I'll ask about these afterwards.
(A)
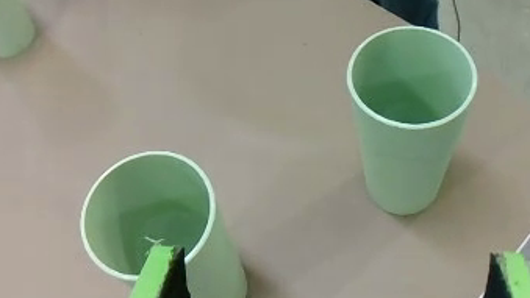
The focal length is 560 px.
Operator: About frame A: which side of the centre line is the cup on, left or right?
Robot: right
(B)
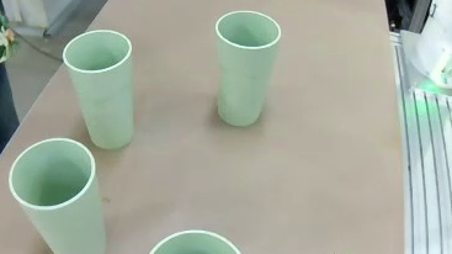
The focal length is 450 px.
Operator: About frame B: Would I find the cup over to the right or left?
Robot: left
